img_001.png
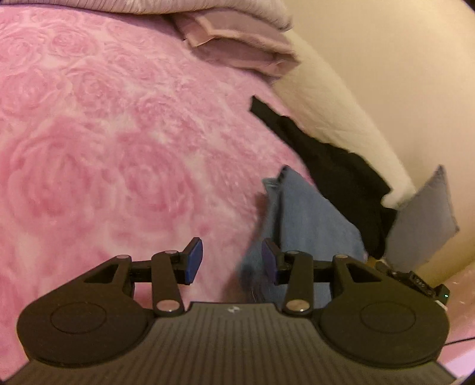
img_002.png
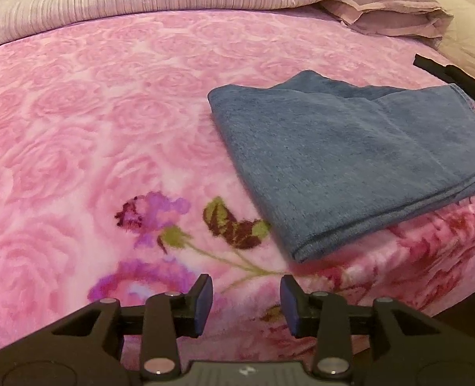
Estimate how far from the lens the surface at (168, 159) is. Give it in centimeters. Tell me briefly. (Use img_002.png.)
29 centimeters, roughly.
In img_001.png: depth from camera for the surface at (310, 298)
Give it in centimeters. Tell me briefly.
Approximately 6 centimeters.
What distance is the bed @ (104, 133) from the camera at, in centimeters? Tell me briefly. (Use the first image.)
21 centimeters, roughly.
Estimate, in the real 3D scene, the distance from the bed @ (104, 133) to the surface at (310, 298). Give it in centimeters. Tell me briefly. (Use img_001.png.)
Approximately 25 centimeters.
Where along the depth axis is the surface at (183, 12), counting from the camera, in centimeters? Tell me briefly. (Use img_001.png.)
That's 47 centimeters.
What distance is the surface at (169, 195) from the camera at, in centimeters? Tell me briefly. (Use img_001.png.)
Estimated at 23 centimeters.
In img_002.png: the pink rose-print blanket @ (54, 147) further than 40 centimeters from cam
No.
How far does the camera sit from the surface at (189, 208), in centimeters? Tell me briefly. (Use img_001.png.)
I'd estimate 24 centimeters.
